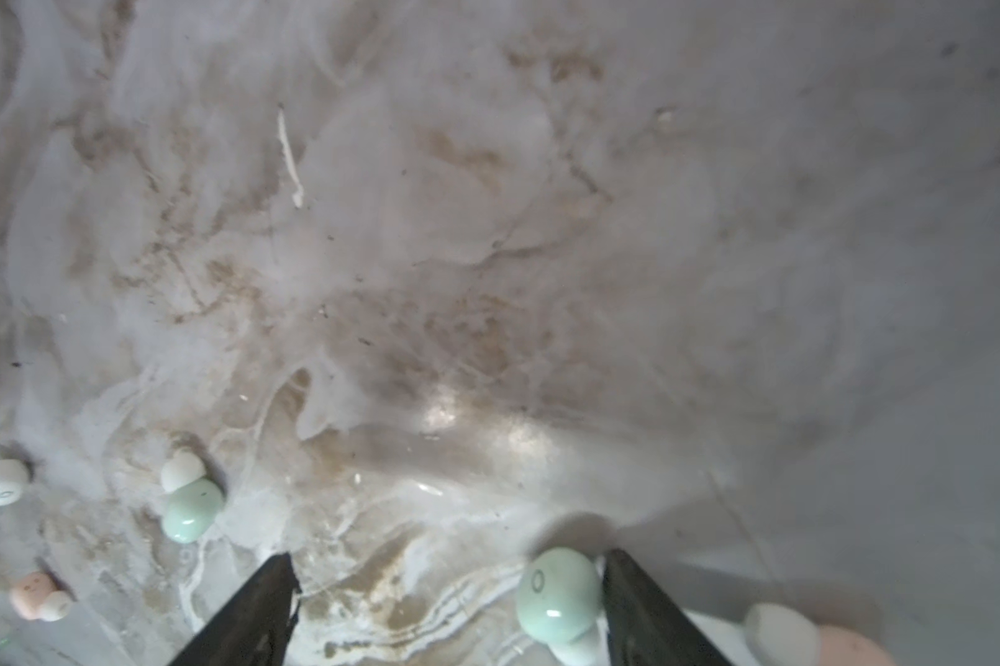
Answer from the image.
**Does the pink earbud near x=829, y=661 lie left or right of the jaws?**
right

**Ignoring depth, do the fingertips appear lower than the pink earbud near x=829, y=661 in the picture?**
nope

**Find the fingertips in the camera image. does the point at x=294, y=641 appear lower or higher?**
lower

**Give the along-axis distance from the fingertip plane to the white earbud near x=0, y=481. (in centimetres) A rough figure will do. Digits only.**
7

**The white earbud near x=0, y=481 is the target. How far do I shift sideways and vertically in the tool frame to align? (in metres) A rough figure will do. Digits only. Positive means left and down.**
0.19, 0.04

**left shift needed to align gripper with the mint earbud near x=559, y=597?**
nope

